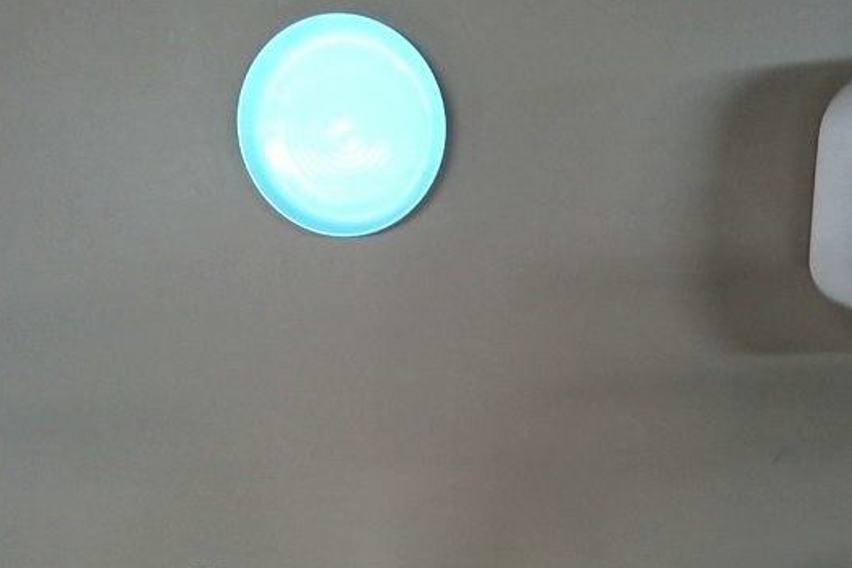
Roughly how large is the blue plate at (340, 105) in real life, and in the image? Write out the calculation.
True span ≈ 18.4 cm
Opposite edges: (341, 15), (341, 235)
Apparent span = 235 − 15 = 220 px
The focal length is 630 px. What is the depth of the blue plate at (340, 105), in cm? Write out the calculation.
Distance = focal length × true span / apparent span = 630 × 18.4 / 220 = 52.7 cm
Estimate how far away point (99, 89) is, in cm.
56.4
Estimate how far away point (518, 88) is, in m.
0.55
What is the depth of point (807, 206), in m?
0.56
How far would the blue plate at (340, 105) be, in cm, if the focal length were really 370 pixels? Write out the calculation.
Distance = focal length × true span / apparent span = 370 × 18.4 / 220 = 30.9 cm
